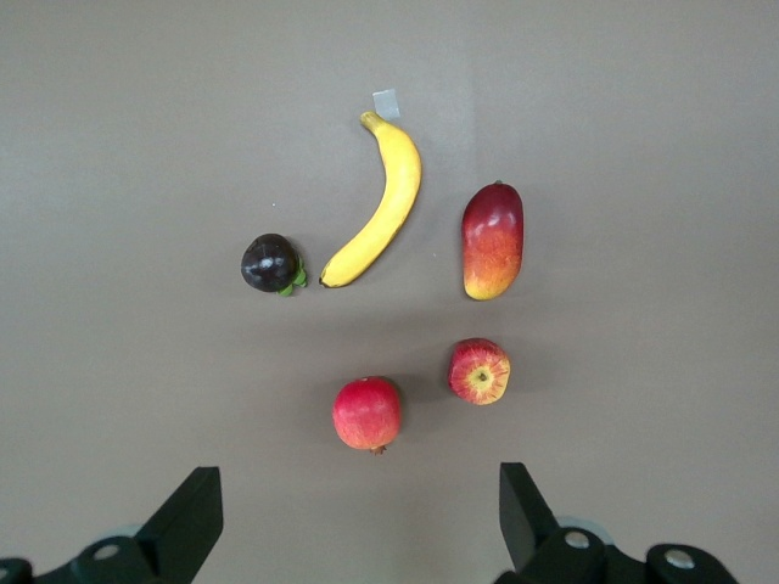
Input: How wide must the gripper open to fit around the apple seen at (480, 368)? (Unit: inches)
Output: 2.4
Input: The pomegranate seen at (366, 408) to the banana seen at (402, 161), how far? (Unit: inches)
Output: 10.2
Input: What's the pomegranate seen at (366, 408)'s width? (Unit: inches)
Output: 2.9
